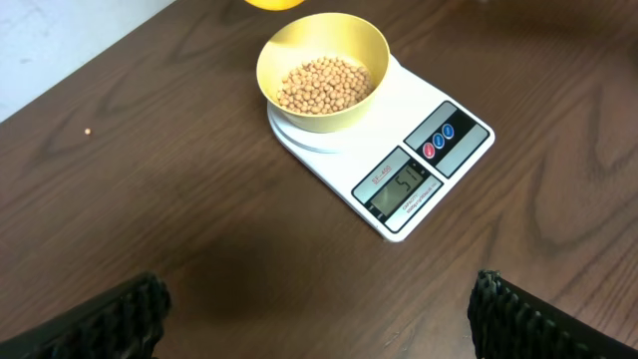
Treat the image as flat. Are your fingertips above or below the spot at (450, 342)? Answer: above
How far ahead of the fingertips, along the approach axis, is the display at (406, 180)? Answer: approximately 19.6 cm
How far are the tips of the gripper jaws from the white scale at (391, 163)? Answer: approximately 22.4 cm
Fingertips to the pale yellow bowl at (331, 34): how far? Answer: approximately 28.8 cm
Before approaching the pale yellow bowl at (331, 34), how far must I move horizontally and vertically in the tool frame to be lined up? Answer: right by 1.0 cm, then up by 6.1 cm
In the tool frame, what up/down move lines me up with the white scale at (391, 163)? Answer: down by 4.7 cm
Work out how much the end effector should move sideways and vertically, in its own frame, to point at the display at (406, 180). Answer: right by 7.8 cm, then down by 5.9 cm
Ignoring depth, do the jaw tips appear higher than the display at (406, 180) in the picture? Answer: no
